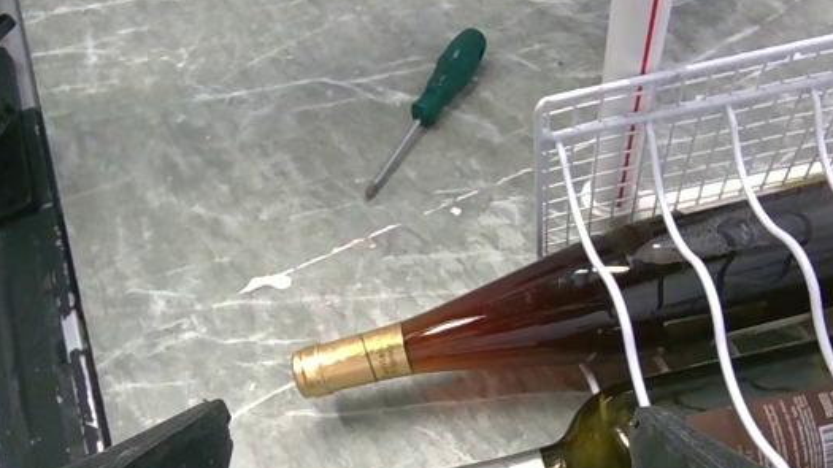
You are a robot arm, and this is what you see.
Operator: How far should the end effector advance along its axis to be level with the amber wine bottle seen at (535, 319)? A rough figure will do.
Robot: 15 cm.
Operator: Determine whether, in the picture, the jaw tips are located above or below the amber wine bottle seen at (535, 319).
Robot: Below.
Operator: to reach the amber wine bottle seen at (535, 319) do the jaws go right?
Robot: Yes.
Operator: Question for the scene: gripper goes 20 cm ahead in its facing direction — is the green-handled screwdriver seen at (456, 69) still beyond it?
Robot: Yes.
